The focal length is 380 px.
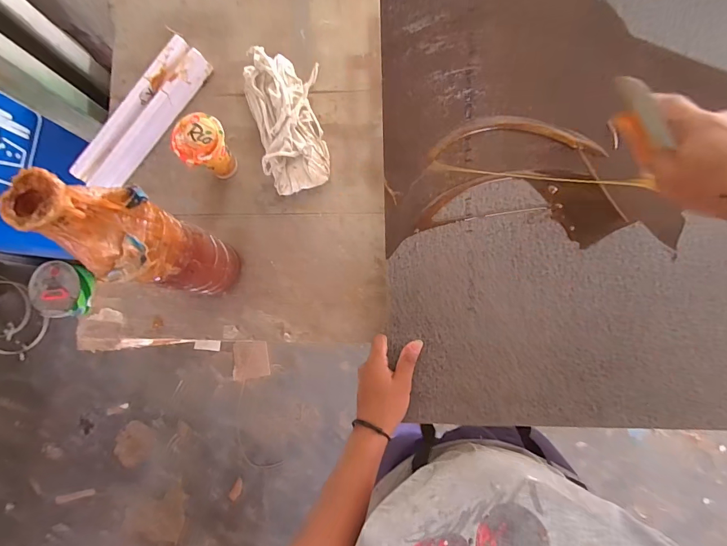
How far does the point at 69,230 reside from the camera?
29.9 cm

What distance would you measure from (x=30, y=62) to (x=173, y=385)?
47.08 inches

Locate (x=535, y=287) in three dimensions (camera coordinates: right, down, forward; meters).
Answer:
(0.224, 0.020, 0.493)

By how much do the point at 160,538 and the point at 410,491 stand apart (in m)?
1.45

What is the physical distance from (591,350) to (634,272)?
11.6 cm

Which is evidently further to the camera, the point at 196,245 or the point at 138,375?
the point at 138,375

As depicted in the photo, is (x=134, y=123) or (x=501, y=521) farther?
(x=134, y=123)

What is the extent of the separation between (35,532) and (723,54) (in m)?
2.30

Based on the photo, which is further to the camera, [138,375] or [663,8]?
[138,375]

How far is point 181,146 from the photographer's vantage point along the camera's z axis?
0.52 metres

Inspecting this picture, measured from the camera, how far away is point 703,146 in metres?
0.31

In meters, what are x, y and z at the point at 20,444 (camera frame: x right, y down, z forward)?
(-1.297, 0.649, 1.428)

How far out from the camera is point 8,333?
1.48 meters

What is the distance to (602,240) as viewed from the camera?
1.613ft

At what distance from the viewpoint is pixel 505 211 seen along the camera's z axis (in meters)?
0.50

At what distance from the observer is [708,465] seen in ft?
4.08

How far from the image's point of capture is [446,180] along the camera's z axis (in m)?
0.51

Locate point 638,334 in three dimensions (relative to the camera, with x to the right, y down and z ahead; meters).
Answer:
(0.340, 0.076, 0.467)

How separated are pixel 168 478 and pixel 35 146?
3.793 feet

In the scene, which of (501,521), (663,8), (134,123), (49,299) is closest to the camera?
(501,521)

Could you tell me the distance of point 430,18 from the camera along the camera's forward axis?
0.49m

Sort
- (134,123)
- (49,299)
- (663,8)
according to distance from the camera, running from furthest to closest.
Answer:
(49,299)
(134,123)
(663,8)

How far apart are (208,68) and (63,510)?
1.73m
